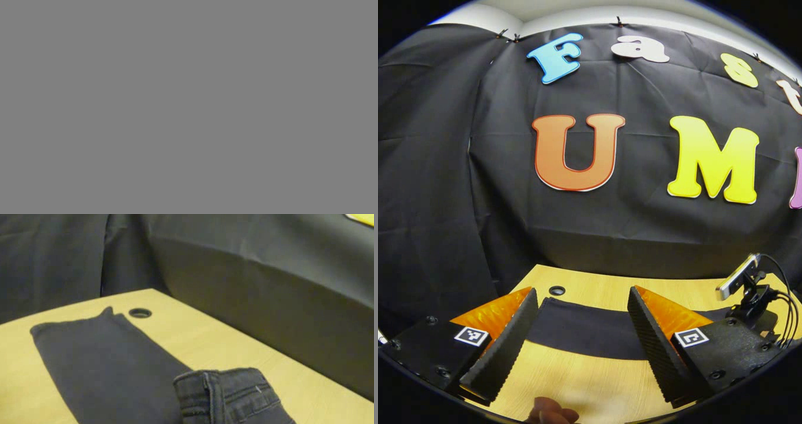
1. Is the spot at pixel (58, 282) less than 61 inches from the camera?
(A) Yes
(B) No
A
2. Quick one: depth of the spot at pixel (232, 295)?
(A) 11.0 inches
(B) 20.0 inches
B
3. what is distance of the spot at pixel (229, 271) to the camera
(A) 4.0 inches
(B) 19.3 inches
(C) 1.8 inches
(D) 8.8 inches
B
4. how far is it the spot at pixel (232, 295) to the spot at pixel (229, 271)
(A) 1.8 inches
(B) 2.6 inches
B
